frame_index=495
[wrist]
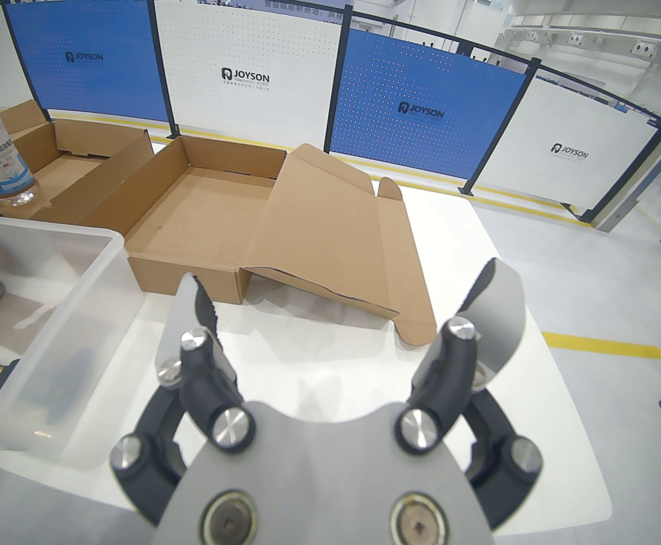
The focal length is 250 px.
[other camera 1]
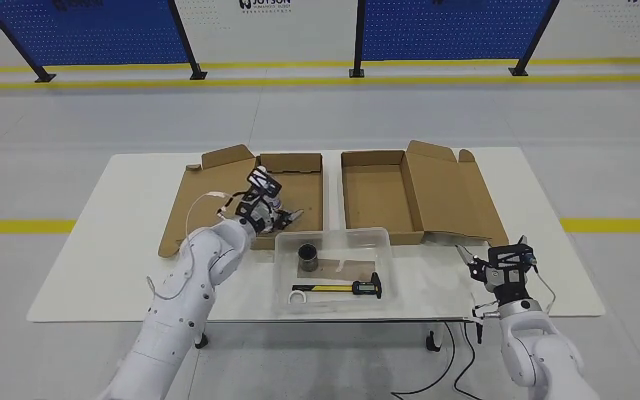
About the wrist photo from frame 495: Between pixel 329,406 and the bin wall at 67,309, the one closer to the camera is the bin wall at 67,309.
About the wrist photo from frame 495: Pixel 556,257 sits 190.5 cm from the camera.
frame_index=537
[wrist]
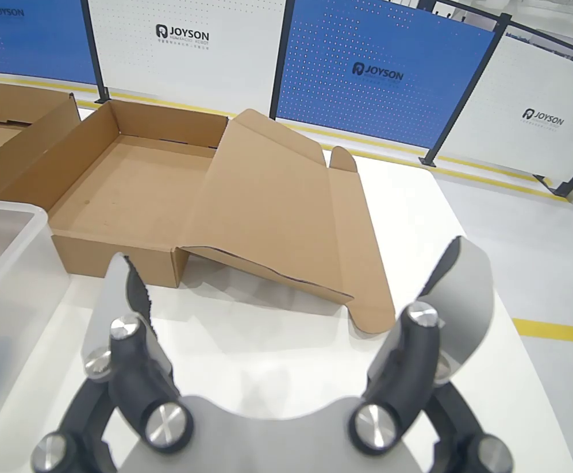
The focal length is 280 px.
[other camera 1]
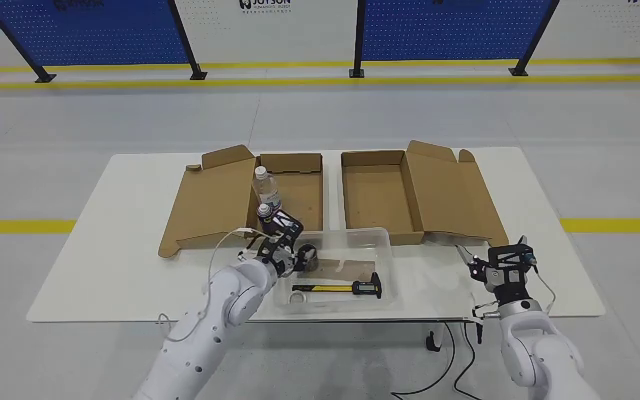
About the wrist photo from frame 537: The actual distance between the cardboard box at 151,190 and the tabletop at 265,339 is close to 28.6 cm.
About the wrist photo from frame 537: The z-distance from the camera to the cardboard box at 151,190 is 41.3 cm.
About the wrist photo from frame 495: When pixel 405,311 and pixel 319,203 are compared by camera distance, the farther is pixel 319,203.
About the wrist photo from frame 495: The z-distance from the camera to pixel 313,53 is 184.6 cm.
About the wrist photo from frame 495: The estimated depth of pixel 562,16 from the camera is 209.9 cm.
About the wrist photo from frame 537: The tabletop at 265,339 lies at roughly 28.8 cm from the camera.
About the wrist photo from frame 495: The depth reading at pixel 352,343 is 30.4 cm.
